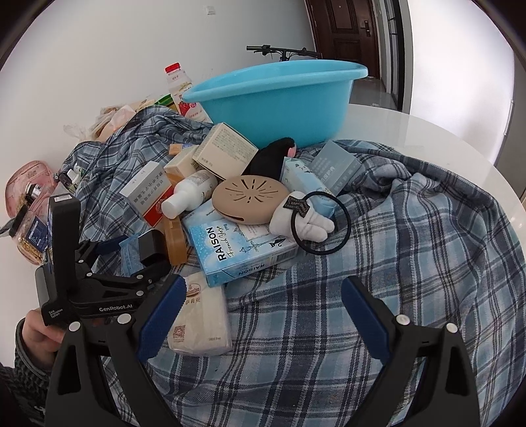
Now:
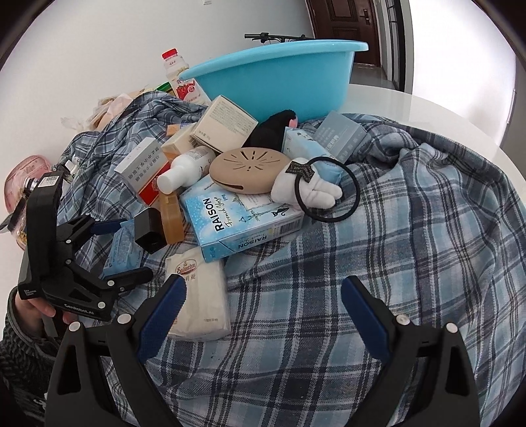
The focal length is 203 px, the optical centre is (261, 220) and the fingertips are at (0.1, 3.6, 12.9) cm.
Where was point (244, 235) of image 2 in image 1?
[244, 264]
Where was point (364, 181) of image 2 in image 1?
[356, 211]
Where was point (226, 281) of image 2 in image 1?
[227, 303]
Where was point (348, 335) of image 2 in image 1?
[335, 353]
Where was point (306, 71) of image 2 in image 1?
[306, 100]
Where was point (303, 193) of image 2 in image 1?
[298, 227]
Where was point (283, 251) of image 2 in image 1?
[279, 279]
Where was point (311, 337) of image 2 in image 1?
[302, 355]
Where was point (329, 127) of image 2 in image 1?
[326, 157]
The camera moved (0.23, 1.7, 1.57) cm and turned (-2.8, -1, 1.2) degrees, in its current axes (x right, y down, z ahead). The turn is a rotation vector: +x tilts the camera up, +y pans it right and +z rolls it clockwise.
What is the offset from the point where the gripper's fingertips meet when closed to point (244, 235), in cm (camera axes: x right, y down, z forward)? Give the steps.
Match in image 1: (244, 264)
Lens distortion: small
Without the rotation = (244, 264) rotated by (2.8, 1, -1.2) degrees = (249, 254)
Shift in y = 254 - 235 = 19 px
Pixels from centre = 254 - 220 = 34 px
Depth = (focal length * move down - pixels from centre * move ahead) / shift = (203 * 1.7 - 34 * 1.57) / 19 = (345.1 - 53.38) / 19 = 291.72 / 19 = 15.4 cm
Right of the camera = (x - centre x) * depth / focal length = (244 - 261) * 15.4 / 203 = -1.3 cm
Down from the camera = (y - centre y) * depth / focal length = (235 - 220) * 15.4 / 203 = 1.1 cm
Offset = (right, down, depth) - fingertips = (-1.3, 1.1, 15.4) - (0.1, 3.6, 12.9) = (-1.4, -2.5, 2.5) cm
Between the fingers? no
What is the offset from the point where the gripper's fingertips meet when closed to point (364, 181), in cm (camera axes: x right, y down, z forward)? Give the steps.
Match in image 1: (356, 211)
Lens distortion: too large to triangulate
Depth by eye ~ 17.4 cm
Right of the camera ~ 9.8 cm
Down from the camera ~ -3.8 cm
Offset = (right, down, depth) - fingertips = (9.8, -3.8, 17.4) - (0.1, 3.6, 12.9) = (9.7, -7.4, 4.5) cm
Between the fingers? no
